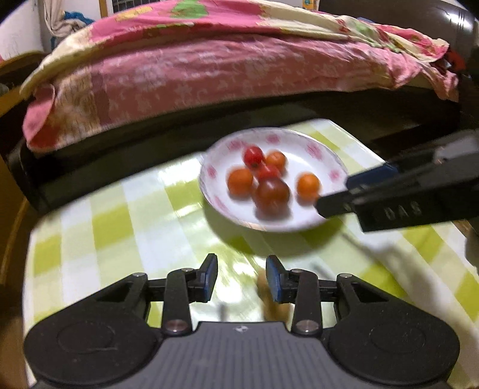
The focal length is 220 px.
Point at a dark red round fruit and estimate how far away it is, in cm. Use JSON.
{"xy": [271, 193], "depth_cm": 22.8}
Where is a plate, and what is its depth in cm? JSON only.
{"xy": [307, 154], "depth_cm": 30.6}
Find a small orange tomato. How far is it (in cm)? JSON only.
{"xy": [308, 185], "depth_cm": 24.8}
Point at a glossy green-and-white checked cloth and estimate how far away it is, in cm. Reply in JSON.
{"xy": [152, 222], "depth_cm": 25.4}
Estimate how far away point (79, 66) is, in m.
0.208
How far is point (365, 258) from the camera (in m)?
0.212
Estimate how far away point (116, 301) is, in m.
0.077
